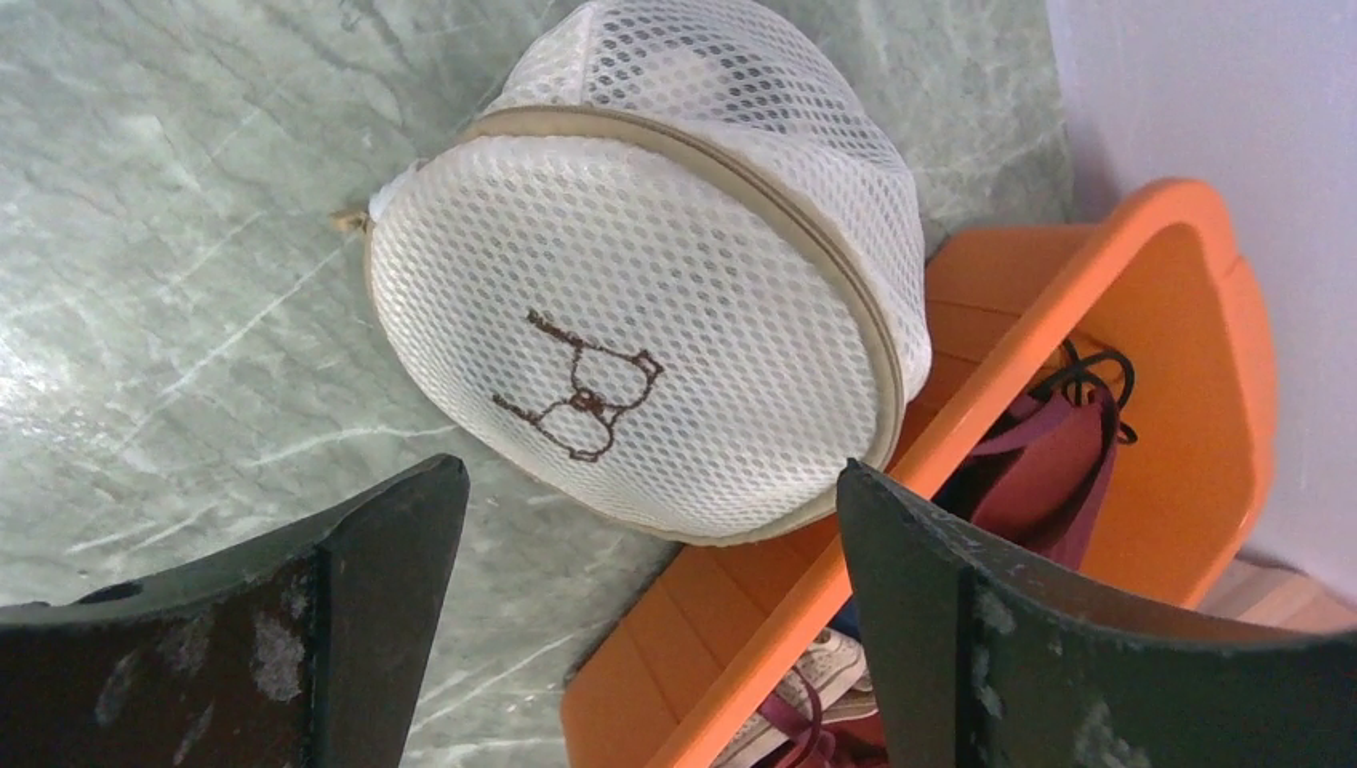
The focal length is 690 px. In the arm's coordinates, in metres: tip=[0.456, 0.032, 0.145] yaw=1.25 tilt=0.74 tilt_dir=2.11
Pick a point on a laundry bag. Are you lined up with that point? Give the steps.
Laundry bag: at (647, 255)
Where the gripper would land if it went straight down: (550, 388)
Offset right in the image ≈ 0.012 m
Offset up in the image ≈ 0.042 m
Image right, in the arm's axes = (cos(yaw), sin(yaw)) = (cos(1.25), sin(1.25)) = (0.315, 0.949)
Image up, in the arm's axes = (-sin(yaw), cos(yaw)) = (-0.949, 0.315)
Move = offset right × image right + offset up × image up = 0.012 × (0.315, 0.949) + 0.042 × (-0.949, 0.315) = (-0.036, 0.025) m
Goal = tip + move = (0.456, 0.032) + (-0.036, 0.025) = (0.420, 0.057) m
Distance to move = √((-0.036)² + 0.025²) = 0.044 m
Lined up (within 0.02 m)? 0.044 ≥ 0.02, so no
